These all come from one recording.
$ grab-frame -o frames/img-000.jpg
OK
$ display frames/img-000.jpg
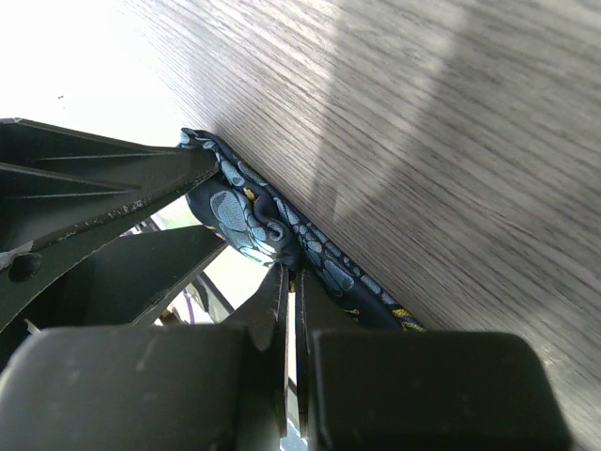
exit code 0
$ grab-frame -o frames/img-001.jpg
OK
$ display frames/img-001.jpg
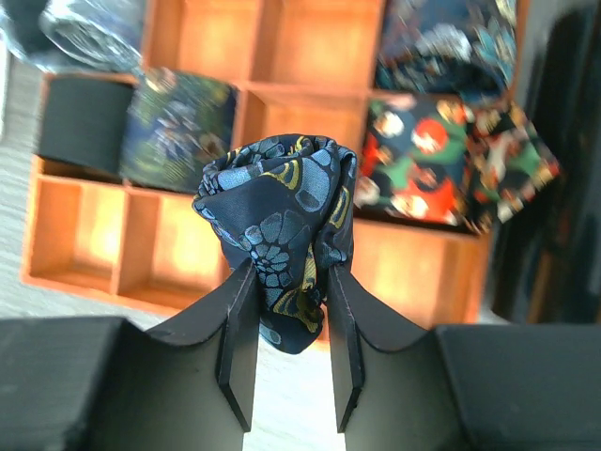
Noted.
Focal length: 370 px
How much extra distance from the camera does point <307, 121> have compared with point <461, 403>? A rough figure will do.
I'd say 25 centimetres.

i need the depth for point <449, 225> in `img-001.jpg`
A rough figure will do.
23 centimetres from the camera.

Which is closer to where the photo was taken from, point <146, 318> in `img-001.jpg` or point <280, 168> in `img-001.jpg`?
Point <280, 168> in `img-001.jpg` is nearer the lens.

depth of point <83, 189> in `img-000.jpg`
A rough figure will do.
Approximately 13 centimetres.

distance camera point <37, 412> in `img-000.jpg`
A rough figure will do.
Approximately 3 centimetres.

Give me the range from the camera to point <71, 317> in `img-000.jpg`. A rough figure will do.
Close to 16 centimetres.

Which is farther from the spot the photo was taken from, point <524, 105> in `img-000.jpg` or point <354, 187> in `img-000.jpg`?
Point <354, 187> in `img-000.jpg` is further away.

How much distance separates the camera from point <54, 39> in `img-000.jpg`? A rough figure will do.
That's 34 centimetres.

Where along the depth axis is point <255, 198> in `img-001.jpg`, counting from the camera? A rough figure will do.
I'd say 12 centimetres.

